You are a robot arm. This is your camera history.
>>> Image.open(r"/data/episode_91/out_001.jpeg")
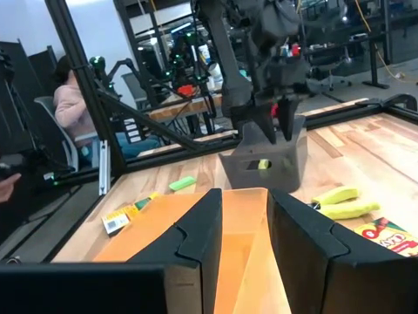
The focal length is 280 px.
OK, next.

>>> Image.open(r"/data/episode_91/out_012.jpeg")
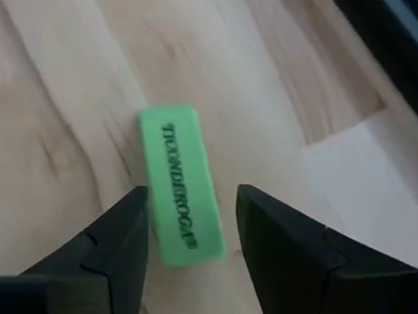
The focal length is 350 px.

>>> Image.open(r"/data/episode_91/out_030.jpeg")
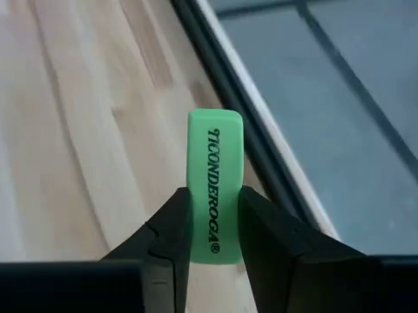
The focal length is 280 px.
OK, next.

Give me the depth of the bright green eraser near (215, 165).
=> 10.2 cm
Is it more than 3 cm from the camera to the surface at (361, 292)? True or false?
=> true
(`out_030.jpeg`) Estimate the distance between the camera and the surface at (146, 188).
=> 22.3 cm
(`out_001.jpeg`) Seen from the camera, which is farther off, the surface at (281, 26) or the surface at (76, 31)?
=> the surface at (76, 31)
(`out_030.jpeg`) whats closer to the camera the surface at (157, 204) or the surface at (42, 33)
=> the surface at (157, 204)
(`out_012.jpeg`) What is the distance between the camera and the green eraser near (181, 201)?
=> 11.7 cm
